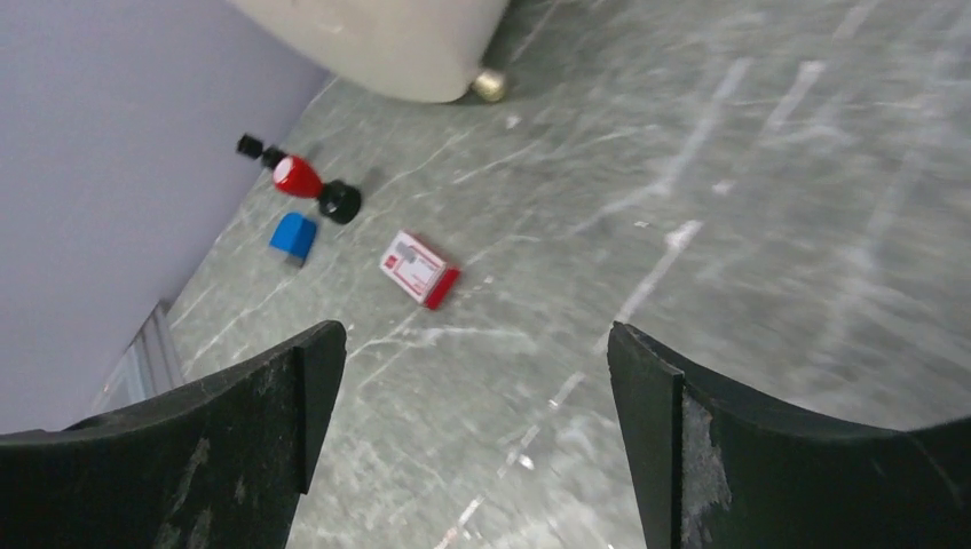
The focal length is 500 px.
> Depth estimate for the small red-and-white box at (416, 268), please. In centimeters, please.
38.9
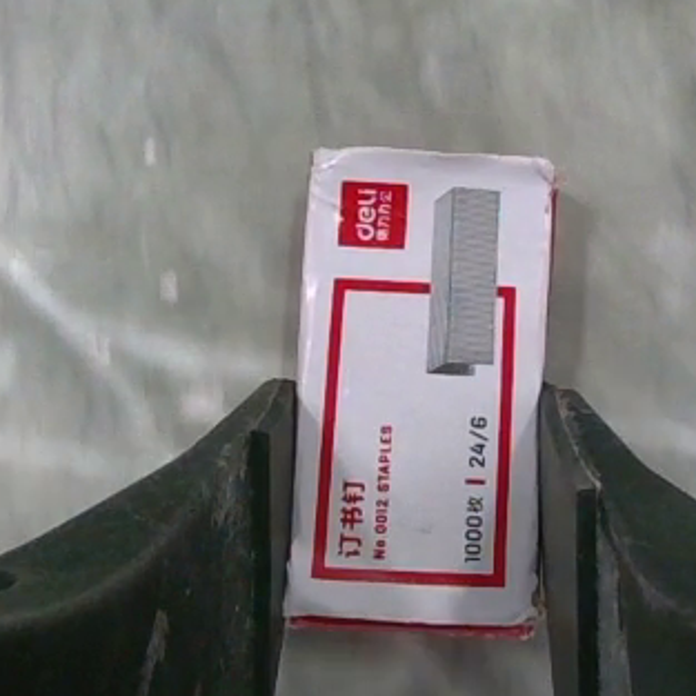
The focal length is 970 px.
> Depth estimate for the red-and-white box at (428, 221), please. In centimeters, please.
13.9
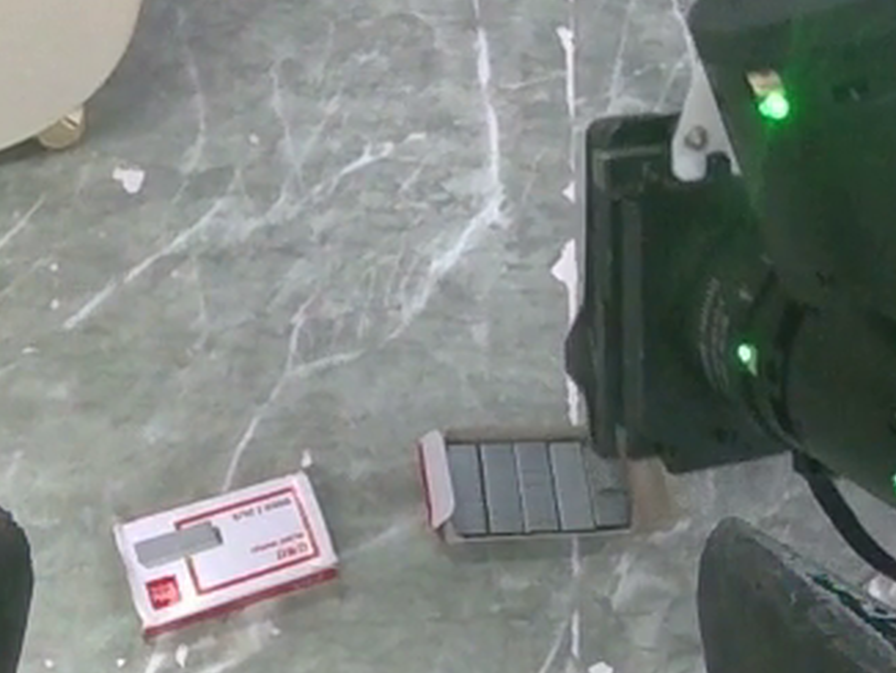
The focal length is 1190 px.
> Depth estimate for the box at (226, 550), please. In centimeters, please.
39.9
